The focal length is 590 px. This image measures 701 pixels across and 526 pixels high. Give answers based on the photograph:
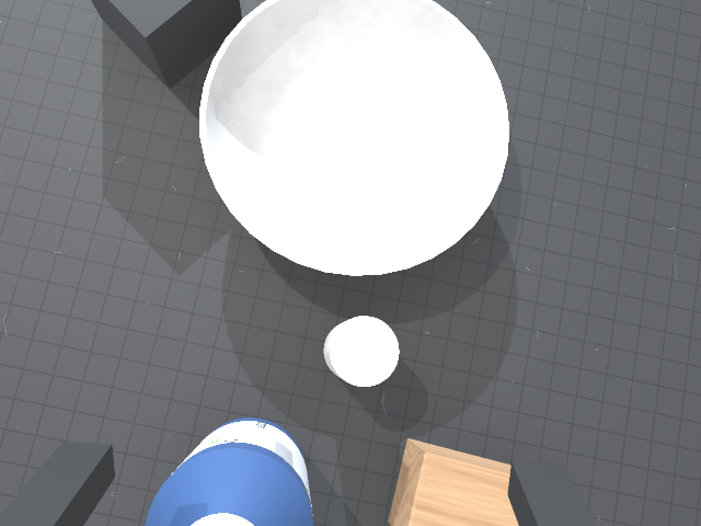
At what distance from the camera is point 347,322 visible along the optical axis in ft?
0.888

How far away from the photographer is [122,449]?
0.979 ft

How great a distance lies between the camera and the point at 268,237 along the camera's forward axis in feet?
0.925

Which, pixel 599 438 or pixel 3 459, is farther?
pixel 599 438

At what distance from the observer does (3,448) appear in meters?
0.293

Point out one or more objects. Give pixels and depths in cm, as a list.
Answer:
- block (450, 489): 27.0 cm
- bowl (354, 130): 33.1 cm
- bottle (238, 480): 20.0 cm
- cylinder (362, 351): 26.9 cm

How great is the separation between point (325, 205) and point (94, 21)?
16.7cm

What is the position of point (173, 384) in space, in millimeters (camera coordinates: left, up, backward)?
(92, -63, -305)

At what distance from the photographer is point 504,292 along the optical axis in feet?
1.084

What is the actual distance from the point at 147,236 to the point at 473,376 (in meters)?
0.192

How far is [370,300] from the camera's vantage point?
0.322 metres

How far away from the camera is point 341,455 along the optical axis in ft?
1.014

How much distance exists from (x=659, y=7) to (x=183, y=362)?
35.4cm

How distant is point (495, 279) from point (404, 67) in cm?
12.9

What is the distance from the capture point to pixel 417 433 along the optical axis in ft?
1.032

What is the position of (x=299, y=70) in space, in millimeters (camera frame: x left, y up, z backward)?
(28, 107, -326)
